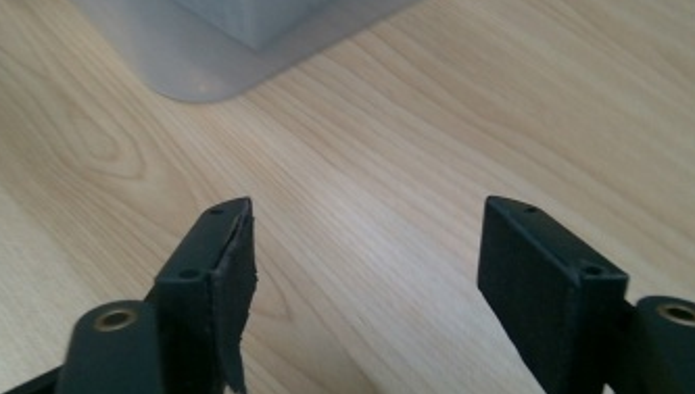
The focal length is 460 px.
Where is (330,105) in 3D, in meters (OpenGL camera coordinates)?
(-0.007, 0.039, -0.194)

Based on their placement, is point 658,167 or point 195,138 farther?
point 658,167

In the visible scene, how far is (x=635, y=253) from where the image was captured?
0.573 feet

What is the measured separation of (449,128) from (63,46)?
0.562ft

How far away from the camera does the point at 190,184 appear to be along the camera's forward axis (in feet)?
0.540

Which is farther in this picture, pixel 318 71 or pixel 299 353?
pixel 318 71

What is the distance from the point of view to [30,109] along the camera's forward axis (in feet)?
0.568

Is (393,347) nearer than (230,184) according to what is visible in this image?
Yes

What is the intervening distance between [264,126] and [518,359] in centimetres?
12.6

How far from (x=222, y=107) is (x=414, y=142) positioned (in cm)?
8.1

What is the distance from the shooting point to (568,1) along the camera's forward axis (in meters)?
0.259

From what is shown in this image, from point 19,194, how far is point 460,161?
0.539 feet

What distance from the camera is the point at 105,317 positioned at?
0.065 meters

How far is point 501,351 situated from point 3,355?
15.1 cm

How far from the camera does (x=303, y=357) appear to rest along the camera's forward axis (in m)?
0.138

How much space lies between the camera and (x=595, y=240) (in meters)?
0.175

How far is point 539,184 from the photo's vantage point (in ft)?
0.611

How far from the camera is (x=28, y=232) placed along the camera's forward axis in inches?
5.78

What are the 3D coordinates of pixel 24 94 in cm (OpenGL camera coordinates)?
(-13.0, 4.1, -17.6)

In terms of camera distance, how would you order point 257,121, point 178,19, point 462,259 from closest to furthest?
point 462,259 < point 257,121 < point 178,19

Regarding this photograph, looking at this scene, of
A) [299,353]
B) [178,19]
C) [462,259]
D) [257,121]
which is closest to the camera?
[299,353]

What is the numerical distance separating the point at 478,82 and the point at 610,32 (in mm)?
95

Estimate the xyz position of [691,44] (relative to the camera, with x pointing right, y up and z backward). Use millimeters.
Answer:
(187, 83, -252)
